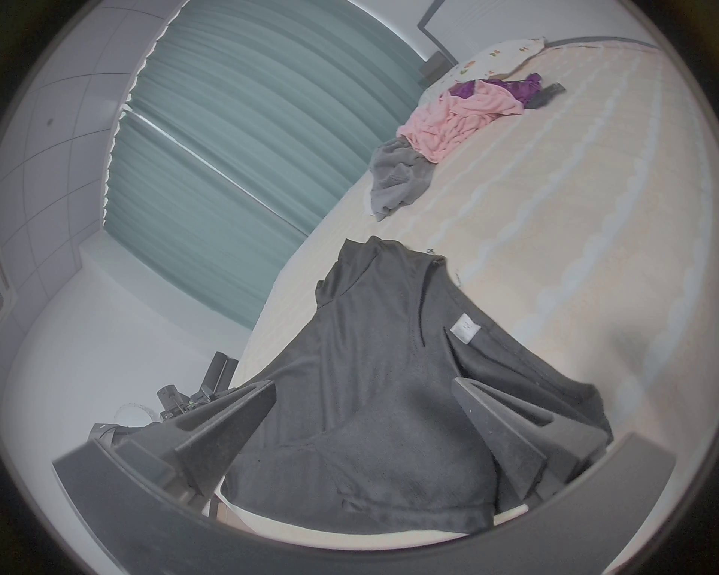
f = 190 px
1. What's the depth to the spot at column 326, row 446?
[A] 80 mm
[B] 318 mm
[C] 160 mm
C
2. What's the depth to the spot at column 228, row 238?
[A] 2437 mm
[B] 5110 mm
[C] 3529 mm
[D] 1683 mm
D
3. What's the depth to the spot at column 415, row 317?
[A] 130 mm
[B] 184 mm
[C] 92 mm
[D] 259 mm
B
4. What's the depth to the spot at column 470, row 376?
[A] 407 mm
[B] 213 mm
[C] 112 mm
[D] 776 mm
C
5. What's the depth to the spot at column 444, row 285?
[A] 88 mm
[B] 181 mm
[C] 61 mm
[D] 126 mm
B
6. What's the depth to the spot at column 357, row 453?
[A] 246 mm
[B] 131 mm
B
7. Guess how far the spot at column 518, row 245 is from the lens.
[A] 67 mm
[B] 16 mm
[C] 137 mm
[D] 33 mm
C
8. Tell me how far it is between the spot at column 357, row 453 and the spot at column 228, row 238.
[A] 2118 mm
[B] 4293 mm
A
